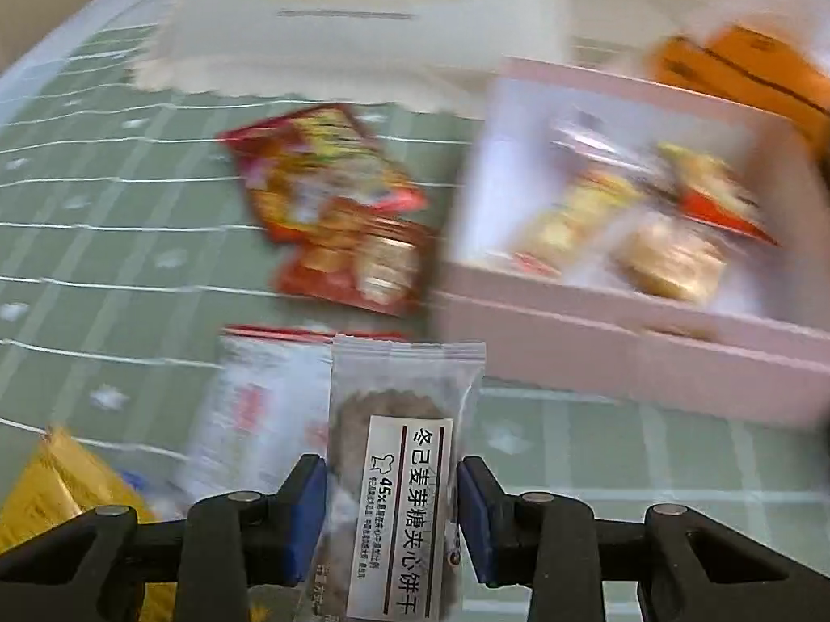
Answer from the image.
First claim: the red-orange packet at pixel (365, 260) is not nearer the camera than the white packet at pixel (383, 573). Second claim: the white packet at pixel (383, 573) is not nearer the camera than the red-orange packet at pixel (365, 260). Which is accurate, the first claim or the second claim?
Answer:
the first claim
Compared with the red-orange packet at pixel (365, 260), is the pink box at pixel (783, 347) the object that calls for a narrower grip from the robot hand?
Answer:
no
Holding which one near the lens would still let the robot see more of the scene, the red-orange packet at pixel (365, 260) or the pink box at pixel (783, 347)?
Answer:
the red-orange packet
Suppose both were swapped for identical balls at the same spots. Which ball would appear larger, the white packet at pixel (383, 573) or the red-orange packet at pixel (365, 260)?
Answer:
the white packet
